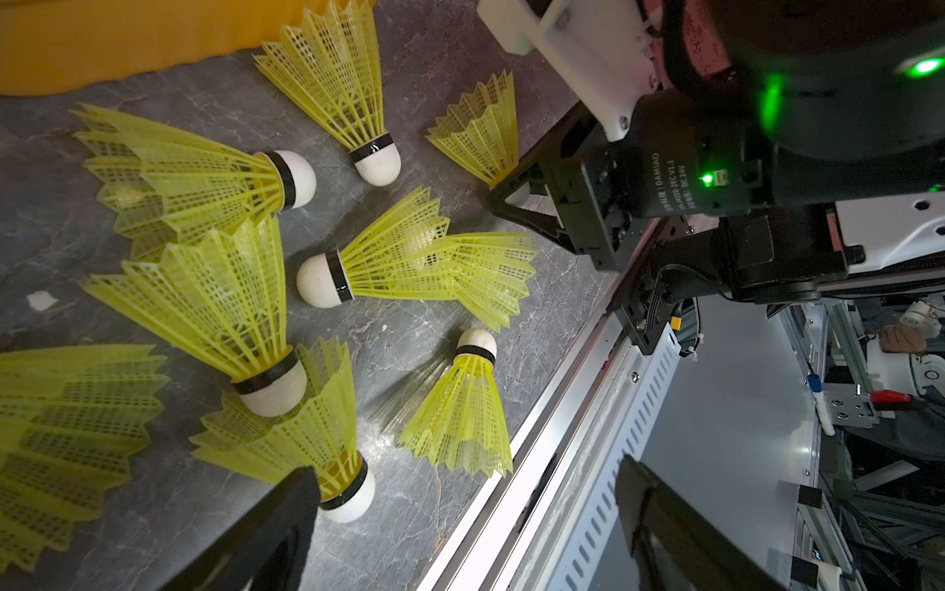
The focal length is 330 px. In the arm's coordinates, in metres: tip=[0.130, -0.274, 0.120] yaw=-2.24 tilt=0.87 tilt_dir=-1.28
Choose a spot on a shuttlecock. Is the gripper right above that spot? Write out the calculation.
Shuttlecock: pixel (185, 185)
Where the gripper would land: (357, 427)
Offset right in the picture ≈ -0.080 m
Offset up in the picture ≈ 0.090 m
Picture right, in the arm's axes = (cos(yaw), sin(yaw)) = (cos(-2.24), sin(-2.24)) = (-0.620, -0.784)
Picture up, in the arm's axes = (-sin(yaw), cos(yaw)) = (0.784, -0.620)
Move = offset right × picture right + offset up × picture up = -0.080 × (-0.620, -0.784) + 0.090 × (0.784, -0.620) = (0.120, 0.007) m
New position = tip + move = (0.130, -0.274) + (0.120, 0.007) = (0.250, -0.267) m
Length of the move = √(0.120² + 0.007²) = 0.120 m
Lined up (within 0.02 m)? 0.120 ≥ 0.02, so no
